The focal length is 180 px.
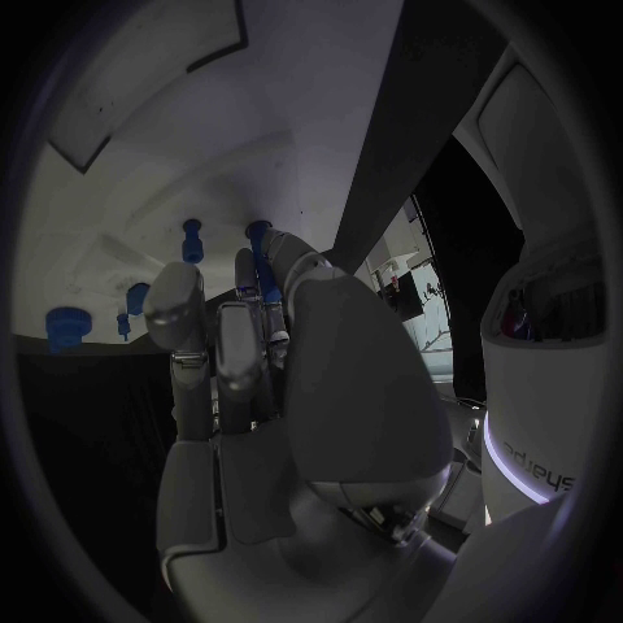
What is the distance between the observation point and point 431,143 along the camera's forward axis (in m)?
0.101

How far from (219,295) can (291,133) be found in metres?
0.204

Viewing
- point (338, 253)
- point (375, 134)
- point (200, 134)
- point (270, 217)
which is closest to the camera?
point (200, 134)

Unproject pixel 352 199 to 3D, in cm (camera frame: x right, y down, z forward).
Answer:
(4.3, -8.3, 14.8)

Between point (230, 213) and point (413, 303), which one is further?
point (413, 303)

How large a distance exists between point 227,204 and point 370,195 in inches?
5.18

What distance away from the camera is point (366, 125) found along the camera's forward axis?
79mm

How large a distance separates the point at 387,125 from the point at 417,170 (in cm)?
8.1

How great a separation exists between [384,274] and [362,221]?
5.259ft

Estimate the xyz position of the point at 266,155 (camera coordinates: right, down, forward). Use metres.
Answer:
(-0.021, -0.065, 0.076)

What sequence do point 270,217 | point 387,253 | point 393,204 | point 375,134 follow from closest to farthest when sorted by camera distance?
point 375,134 < point 270,217 < point 393,204 < point 387,253

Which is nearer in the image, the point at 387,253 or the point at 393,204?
the point at 393,204

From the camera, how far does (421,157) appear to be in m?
0.116

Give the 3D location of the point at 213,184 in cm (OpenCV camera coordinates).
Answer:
(-5.0, -5.4, 7.7)

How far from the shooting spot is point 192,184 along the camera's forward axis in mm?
70

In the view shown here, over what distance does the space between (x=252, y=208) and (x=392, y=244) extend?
1569 millimetres

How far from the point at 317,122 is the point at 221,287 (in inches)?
7.27

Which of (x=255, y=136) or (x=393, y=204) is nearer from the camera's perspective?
(x=255, y=136)

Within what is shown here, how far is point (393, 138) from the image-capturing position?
0.302 ft

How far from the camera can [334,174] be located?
0.111 m

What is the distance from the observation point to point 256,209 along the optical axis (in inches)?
4.33

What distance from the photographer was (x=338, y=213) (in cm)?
16.3

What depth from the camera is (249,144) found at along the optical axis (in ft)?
0.219
